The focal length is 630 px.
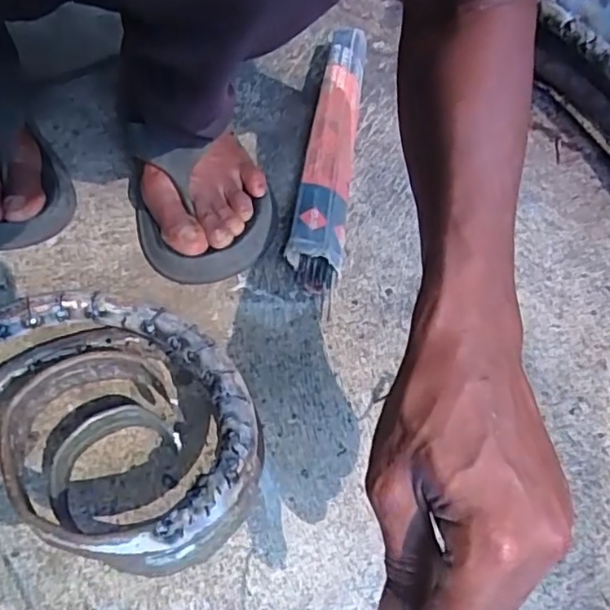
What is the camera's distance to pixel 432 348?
25.7 cm

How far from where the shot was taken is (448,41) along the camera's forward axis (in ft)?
1.107

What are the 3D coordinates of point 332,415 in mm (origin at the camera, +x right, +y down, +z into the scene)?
(19, 76, 431)

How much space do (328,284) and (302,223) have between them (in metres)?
0.052

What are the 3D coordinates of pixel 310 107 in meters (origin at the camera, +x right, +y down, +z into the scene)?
(0.005, -0.200, 0.632)

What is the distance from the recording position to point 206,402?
16.71 inches

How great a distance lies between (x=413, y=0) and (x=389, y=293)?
21.4 centimetres

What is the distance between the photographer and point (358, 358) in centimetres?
46.0

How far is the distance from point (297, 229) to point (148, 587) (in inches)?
10.51

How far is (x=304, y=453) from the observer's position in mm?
414

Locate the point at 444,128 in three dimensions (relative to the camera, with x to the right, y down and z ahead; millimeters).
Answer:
(71, -90, 319)

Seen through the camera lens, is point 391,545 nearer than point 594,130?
Yes

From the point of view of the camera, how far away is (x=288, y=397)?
0.436m

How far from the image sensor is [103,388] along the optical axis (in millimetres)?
432

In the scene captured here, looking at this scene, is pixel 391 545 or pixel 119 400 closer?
pixel 391 545

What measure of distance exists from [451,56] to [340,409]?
0.234m

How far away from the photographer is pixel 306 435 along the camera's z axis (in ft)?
1.384

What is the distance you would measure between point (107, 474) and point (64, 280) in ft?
0.541

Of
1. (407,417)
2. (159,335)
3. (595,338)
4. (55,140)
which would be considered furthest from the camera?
(55,140)

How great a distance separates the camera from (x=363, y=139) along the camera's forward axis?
605 millimetres

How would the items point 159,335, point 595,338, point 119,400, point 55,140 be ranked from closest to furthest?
point 159,335
point 119,400
point 595,338
point 55,140
